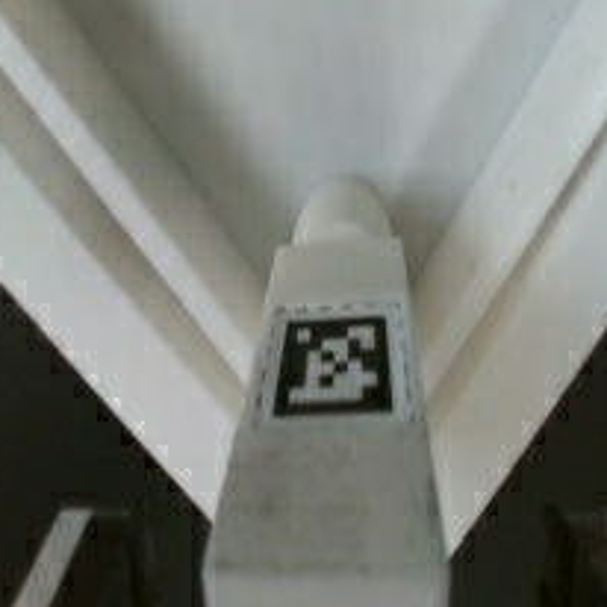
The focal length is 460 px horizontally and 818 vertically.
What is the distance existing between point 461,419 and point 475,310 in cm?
1.9

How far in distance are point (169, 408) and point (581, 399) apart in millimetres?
132

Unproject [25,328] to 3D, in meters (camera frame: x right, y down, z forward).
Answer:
(-0.096, 0.005, 0.164)

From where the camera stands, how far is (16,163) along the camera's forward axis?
0.120 m

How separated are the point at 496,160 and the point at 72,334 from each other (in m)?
0.121

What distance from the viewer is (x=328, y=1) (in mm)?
130

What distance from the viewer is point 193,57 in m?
0.136

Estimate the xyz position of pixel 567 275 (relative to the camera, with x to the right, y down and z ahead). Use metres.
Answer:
(0.066, -0.004, 0.115)

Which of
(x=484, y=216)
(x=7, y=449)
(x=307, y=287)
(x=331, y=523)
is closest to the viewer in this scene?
(x=331, y=523)

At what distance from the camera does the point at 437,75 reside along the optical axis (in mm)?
132

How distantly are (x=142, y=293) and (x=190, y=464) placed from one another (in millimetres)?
31

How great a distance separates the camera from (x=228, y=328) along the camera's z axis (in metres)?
0.127

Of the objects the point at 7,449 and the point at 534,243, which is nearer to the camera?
the point at 534,243

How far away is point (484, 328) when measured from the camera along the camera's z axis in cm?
12.1

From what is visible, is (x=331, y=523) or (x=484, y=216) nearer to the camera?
(x=331, y=523)

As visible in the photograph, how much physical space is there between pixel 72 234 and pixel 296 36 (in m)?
0.067

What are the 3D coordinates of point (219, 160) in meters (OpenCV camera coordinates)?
(-0.026, -0.025, 0.143)

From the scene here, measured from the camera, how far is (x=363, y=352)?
0.085 meters

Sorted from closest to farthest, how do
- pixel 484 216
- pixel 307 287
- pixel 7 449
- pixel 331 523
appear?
pixel 331 523
pixel 307 287
pixel 484 216
pixel 7 449

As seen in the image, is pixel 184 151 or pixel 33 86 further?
pixel 184 151

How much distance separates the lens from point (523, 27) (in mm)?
127

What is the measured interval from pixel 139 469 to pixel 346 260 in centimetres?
10.5

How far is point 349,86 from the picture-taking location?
135 mm
